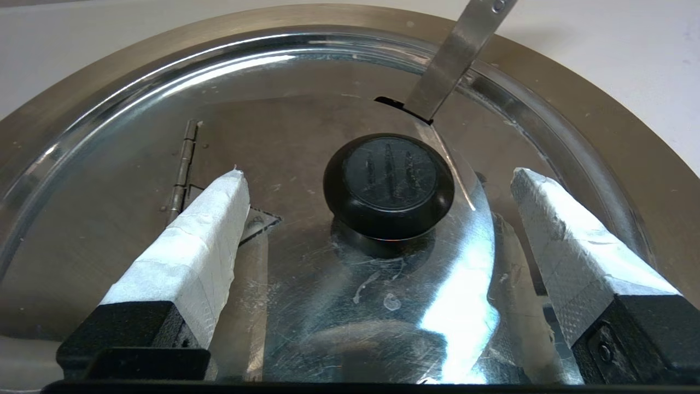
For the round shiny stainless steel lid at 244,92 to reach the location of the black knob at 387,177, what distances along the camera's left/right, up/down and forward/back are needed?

right by 6.4cm, down by 4.6cm, back by 5.9cm

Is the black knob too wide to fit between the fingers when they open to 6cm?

nope

